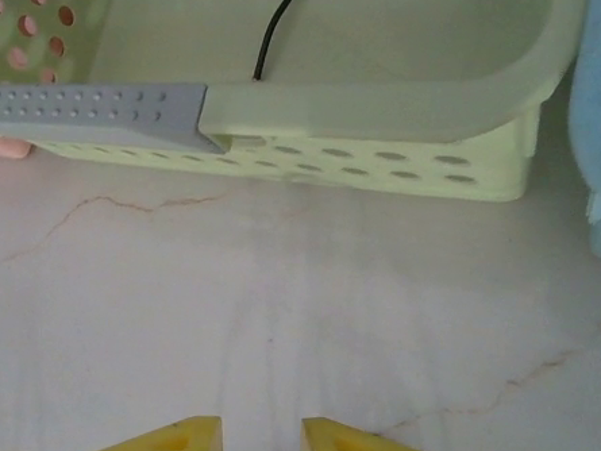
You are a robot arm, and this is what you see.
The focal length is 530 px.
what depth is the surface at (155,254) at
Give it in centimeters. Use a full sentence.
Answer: Seen from the camera, the surface at (155,254) lies at a depth of 20.5 cm.
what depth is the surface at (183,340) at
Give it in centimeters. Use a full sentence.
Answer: Seen from the camera, the surface at (183,340) lies at a depth of 19.0 cm.
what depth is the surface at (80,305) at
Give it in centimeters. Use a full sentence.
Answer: Seen from the camera, the surface at (80,305) lies at a depth of 21.3 cm.
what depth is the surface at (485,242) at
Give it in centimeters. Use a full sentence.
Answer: Seen from the camera, the surface at (485,242) lies at a depth of 16.0 cm.
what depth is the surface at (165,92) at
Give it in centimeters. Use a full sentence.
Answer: Seen from the camera, the surface at (165,92) lies at a depth of 11.2 cm.
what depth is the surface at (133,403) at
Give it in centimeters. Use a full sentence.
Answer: Seen from the camera, the surface at (133,403) lies at a depth of 19.1 cm.
